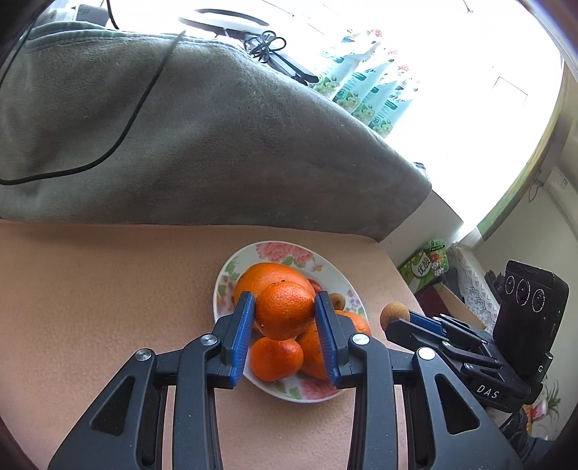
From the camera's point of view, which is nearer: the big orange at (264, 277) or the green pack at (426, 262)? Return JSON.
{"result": "big orange"}

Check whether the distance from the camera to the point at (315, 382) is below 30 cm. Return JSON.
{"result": true}

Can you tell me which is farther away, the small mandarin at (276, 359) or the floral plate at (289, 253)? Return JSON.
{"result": "floral plate"}

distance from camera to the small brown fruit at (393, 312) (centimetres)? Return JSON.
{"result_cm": 14.7}

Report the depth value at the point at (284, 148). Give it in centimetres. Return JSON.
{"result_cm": 19.7}

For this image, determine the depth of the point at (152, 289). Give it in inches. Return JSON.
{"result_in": 6.8}

